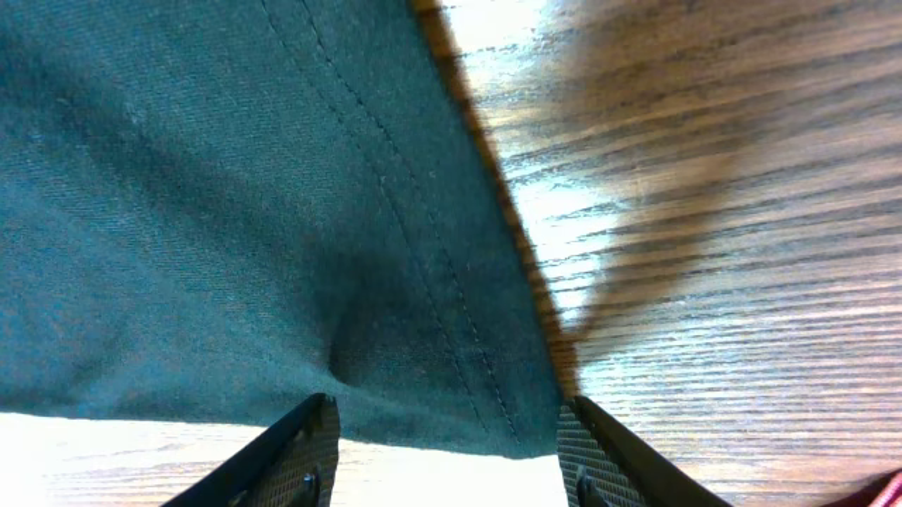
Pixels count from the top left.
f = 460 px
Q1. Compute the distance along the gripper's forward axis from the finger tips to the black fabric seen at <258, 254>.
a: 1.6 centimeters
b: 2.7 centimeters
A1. a: 1.6 centimeters

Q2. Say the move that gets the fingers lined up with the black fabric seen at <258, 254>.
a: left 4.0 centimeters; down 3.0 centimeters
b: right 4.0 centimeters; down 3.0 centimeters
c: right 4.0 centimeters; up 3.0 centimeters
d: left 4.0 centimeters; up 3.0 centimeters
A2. d: left 4.0 centimeters; up 3.0 centimeters

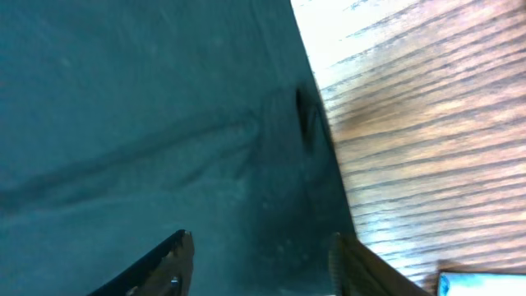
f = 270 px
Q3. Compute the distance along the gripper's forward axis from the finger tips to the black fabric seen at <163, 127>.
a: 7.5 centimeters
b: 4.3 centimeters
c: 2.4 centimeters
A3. a: 7.5 centimeters

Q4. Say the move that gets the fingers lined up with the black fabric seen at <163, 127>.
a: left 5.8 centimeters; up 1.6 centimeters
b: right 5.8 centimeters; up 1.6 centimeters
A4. a: left 5.8 centimeters; up 1.6 centimeters

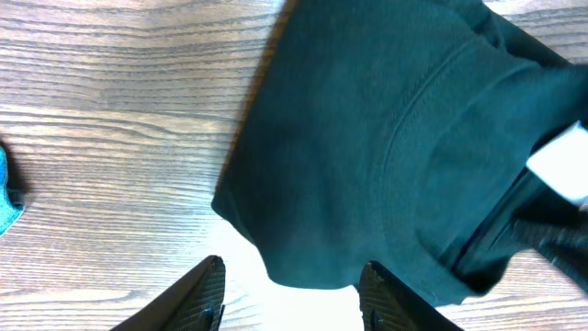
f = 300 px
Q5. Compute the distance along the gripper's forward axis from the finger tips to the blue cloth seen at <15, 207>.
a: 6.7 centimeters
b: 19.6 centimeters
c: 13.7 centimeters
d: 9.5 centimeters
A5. d: 9.5 centimeters

